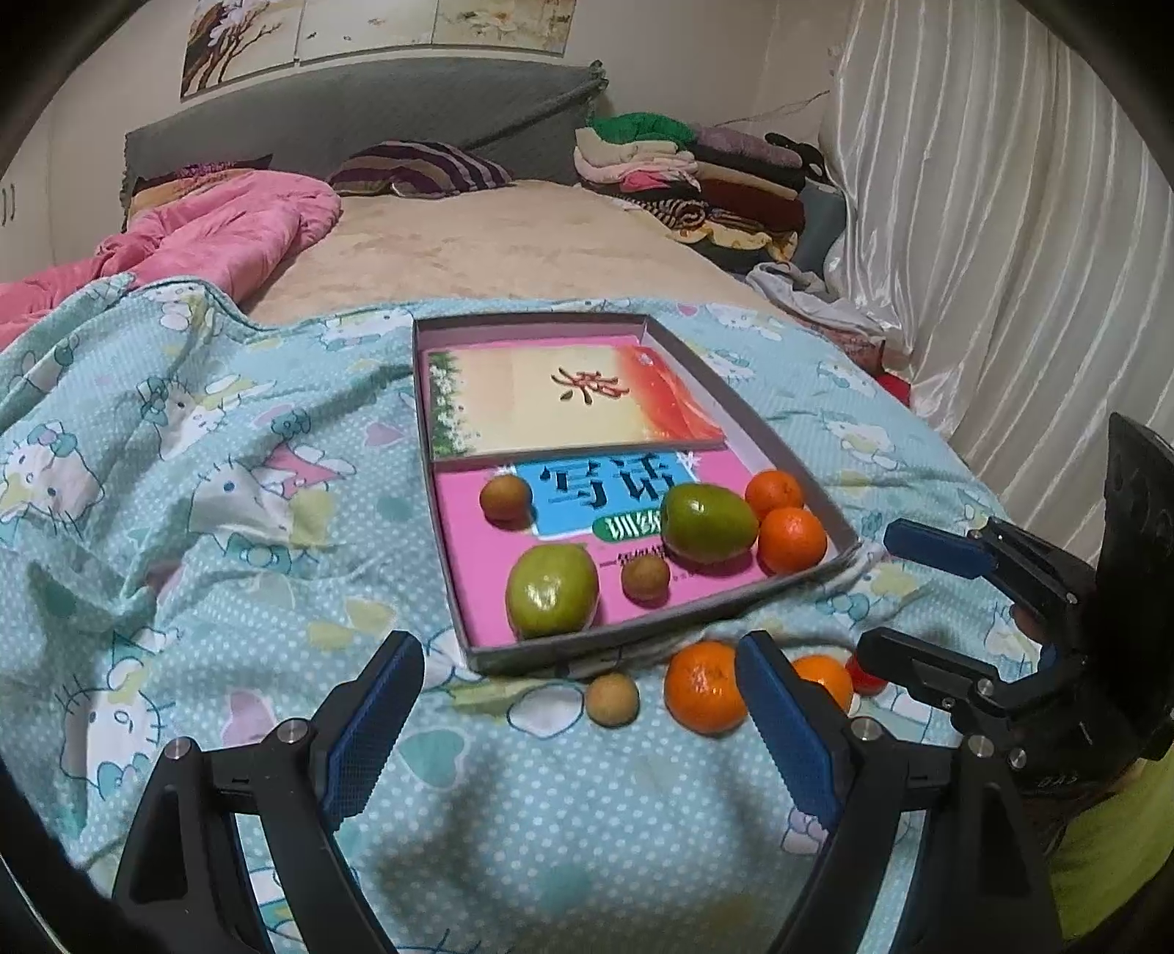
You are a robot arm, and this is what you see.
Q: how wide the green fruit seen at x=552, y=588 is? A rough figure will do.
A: 0.04 meters.
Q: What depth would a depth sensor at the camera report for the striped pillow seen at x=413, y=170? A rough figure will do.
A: 1.01 meters.
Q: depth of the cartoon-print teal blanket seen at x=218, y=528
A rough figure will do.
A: 0.19 meters.
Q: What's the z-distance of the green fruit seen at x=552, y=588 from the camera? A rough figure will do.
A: 0.18 meters.
